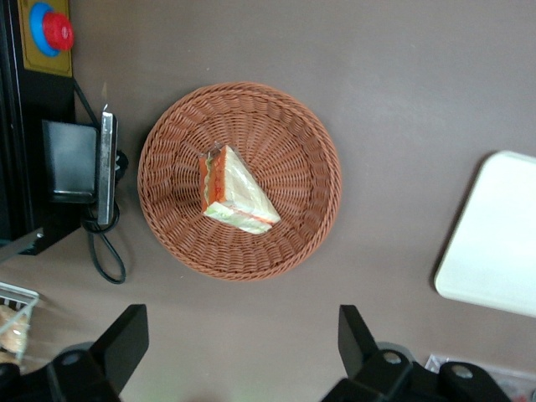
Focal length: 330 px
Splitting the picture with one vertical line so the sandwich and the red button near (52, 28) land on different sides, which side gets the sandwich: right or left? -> right
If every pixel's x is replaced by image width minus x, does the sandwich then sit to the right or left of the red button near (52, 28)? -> left
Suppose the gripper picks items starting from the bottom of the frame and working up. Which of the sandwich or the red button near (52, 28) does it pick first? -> the sandwich
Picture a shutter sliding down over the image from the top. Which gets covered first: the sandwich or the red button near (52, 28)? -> the red button
